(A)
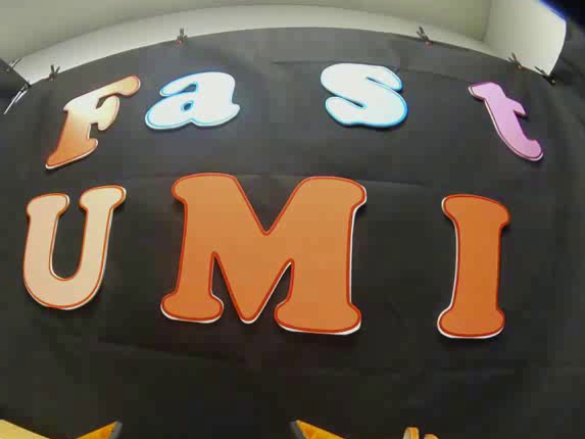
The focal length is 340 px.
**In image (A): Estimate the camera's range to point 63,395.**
The depth is 0.420 m.

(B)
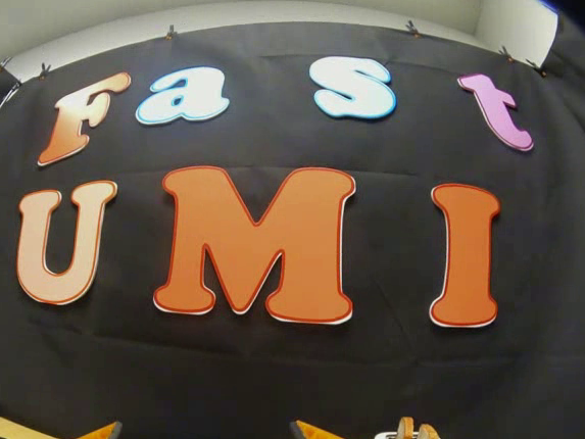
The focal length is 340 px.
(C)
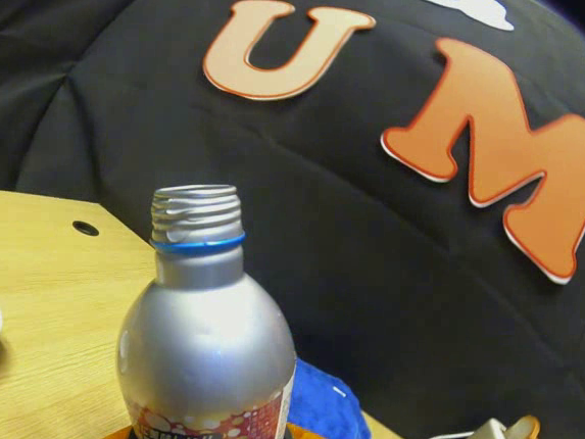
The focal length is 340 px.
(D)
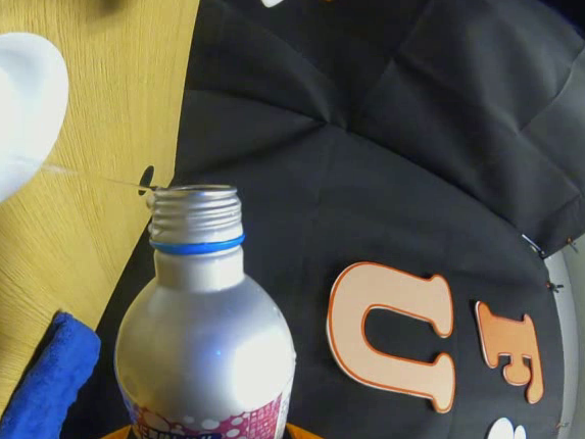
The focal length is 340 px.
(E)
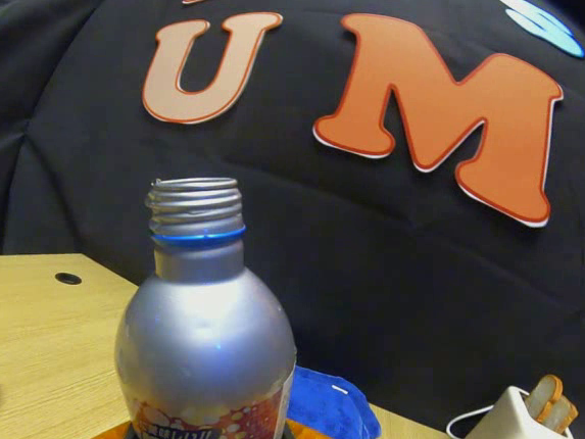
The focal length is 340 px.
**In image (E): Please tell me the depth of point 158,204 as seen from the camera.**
0.079 m, roughly.

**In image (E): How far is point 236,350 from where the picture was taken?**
The depth is 0.076 m.

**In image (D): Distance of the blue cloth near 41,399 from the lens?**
It's roughly 0.249 m from the lens.

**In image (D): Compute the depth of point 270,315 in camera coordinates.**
That's 0.091 m.

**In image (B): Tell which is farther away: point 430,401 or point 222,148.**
It's point 222,148.

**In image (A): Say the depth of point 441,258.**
About 0.506 m.

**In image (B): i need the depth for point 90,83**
Roughly 0.791 m from the viewpoint.

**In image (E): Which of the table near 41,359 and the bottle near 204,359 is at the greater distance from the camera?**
The table is the farther one.

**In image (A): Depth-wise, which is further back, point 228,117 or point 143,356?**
Point 228,117 is farther.

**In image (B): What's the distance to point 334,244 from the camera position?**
About 0.523 m.

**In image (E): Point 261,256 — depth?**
Its depth is about 0.460 m.

